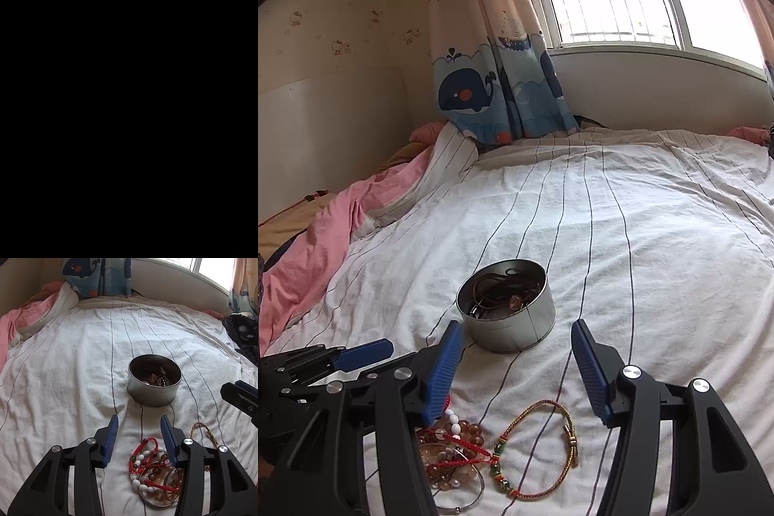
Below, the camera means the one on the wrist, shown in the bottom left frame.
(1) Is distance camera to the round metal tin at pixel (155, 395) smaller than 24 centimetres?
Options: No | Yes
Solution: Yes
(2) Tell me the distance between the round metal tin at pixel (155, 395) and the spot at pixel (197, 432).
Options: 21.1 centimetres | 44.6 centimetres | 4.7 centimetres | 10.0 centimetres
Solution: 10.0 centimetres
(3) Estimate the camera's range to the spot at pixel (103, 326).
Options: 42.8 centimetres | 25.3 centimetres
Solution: 42.8 centimetres
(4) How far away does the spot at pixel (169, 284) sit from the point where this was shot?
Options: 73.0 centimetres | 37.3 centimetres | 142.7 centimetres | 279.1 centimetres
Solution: 73.0 centimetres
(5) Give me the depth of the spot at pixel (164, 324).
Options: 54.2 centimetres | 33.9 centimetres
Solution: 54.2 centimetres
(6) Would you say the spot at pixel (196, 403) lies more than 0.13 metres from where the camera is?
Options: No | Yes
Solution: Yes
